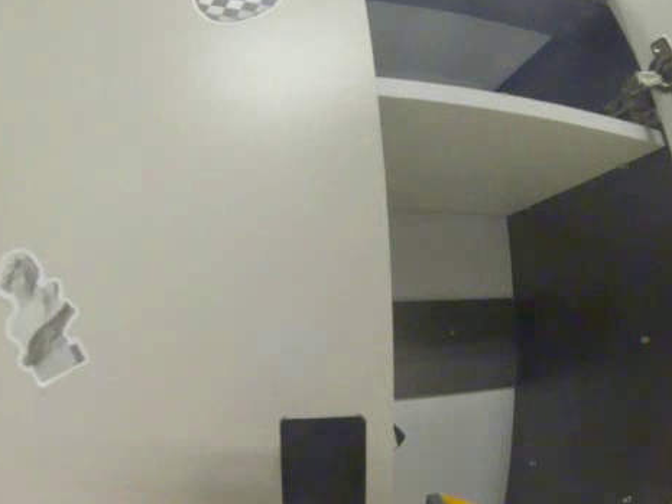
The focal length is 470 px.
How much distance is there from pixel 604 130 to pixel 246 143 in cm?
23.8

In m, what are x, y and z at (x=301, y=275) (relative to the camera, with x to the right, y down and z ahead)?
(-0.014, 0.011, 0.187)

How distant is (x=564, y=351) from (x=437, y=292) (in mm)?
152

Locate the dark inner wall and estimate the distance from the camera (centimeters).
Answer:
(600,360), 35.8 centimeters

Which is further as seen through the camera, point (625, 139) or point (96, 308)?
point (625, 139)

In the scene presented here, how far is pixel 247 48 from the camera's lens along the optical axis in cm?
20.6

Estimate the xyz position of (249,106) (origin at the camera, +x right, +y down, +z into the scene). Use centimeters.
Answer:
(-3.8, -7.6, 19.9)

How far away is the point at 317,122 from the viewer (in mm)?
203

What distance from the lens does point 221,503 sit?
162 millimetres

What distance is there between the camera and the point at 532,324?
18.25 inches

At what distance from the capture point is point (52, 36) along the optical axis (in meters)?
0.19

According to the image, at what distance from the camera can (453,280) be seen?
1.586 feet

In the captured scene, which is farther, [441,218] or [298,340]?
[441,218]

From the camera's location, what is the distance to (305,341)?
0.18m

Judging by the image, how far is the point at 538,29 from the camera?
0.37 meters

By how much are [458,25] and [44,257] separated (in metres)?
0.40

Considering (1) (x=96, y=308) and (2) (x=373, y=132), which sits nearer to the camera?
(1) (x=96, y=308)

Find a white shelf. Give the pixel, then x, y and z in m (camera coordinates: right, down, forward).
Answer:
[492,150], at (0.112, -0.082, 0.310)

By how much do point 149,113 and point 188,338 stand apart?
115 millimetres
